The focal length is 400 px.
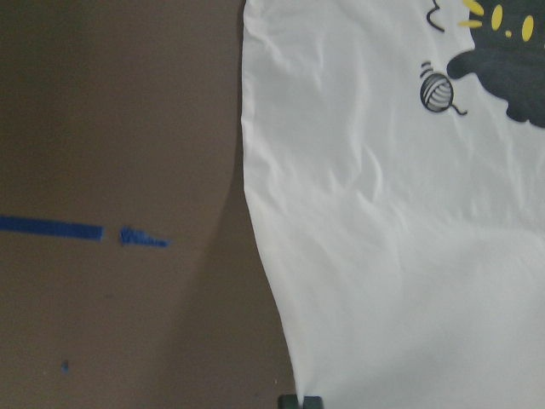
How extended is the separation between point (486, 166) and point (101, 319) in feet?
1.091

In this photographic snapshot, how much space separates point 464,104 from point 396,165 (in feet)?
0.259

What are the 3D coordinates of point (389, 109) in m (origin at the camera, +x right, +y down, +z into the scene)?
(0.093, -0.078, 0.318)

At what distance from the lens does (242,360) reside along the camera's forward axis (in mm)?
310

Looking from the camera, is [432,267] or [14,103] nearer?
[14,103]

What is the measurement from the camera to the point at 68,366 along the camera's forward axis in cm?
28.6

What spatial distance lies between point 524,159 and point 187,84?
29.0 cm

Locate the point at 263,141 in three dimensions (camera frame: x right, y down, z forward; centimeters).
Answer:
(-0.7, -5.0, 30.0)

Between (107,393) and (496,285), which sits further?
(496,285)

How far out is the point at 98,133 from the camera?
0.278 metres

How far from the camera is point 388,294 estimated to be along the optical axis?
310mm

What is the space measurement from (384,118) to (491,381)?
24.2 cm

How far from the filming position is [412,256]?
322 millimetres

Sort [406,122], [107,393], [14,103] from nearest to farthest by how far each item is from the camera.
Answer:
[14,103] < [107,393] < [406,122]

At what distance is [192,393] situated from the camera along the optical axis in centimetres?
30.5

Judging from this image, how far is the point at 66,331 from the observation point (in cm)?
28.4

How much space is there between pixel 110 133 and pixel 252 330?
0.592 ft

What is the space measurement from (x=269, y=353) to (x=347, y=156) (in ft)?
0.549

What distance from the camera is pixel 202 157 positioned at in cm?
29.2

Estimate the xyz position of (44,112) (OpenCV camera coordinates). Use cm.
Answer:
(-15.6, -6.4, 27.0)

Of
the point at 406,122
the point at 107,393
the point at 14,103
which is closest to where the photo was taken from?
the point at 14,103

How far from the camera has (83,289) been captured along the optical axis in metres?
0.284

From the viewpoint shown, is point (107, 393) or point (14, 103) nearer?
point (14, 103)
